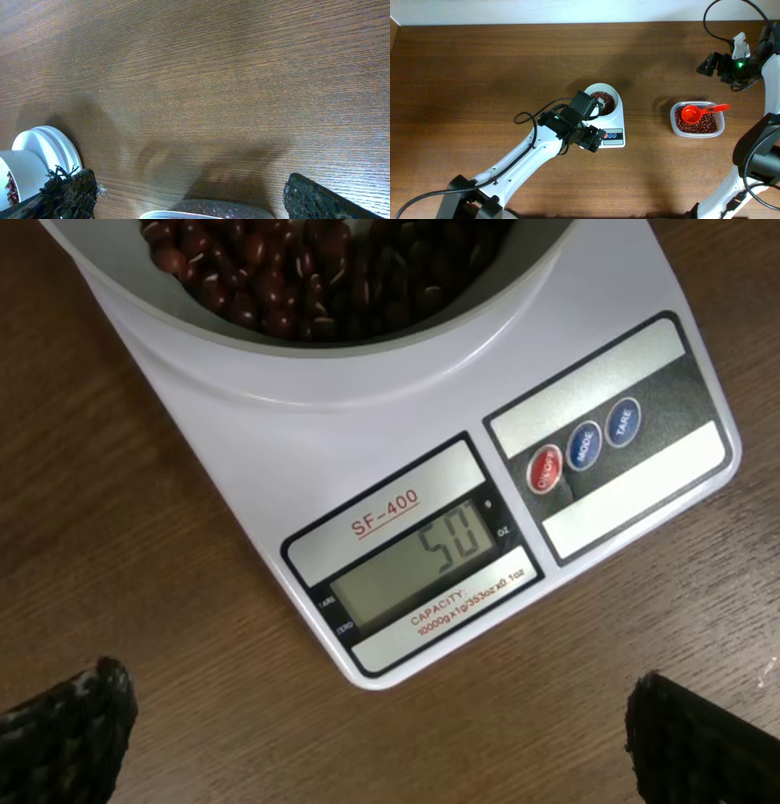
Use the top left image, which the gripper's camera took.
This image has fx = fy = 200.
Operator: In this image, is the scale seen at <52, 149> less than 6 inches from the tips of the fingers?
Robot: No
